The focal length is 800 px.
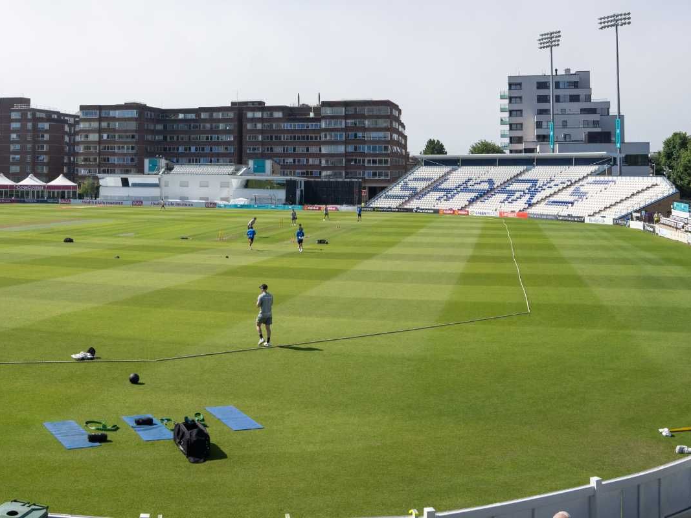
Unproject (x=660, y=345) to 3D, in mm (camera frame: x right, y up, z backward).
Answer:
(8656, -2403, -23670)

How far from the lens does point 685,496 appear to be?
468 inches

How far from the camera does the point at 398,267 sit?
42695 millimetres

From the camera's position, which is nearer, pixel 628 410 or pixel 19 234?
pixel 628 410

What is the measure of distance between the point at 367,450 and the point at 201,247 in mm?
38645

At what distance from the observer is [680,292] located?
3526 cm

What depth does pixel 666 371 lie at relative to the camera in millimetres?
20433

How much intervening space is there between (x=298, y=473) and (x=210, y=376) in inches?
248

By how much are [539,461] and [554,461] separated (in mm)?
249

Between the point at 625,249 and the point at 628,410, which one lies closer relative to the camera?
the point at 628,410

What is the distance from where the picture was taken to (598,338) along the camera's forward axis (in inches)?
964

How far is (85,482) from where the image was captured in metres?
11.5

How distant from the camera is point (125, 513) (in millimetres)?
10502

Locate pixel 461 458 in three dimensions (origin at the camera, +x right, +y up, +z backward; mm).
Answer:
(1864, -3271, -13501)

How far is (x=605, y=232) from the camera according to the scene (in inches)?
2959

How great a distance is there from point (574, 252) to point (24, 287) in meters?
35.9

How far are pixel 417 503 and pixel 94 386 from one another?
27.6ft

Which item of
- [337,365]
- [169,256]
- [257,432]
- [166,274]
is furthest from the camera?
[169,256]

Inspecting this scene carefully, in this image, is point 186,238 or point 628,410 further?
point 186,238

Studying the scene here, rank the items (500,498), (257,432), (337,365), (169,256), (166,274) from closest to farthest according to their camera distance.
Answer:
(500,498) → (257,432) → (337,365) → (166,274) → (169,256)

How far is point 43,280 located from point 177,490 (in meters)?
24.0

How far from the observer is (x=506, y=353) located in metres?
22.0

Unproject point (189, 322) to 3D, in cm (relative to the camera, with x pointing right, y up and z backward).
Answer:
(-485, -199, -2455)
